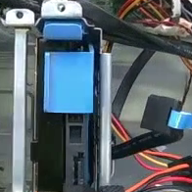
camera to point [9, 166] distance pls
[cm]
Approximately 32.3cm.
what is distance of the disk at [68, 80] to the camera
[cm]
The camera is 16.6cm from the disk at [68, 80].
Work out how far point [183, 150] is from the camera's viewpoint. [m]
It's 0.333m away.
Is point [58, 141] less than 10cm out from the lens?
no
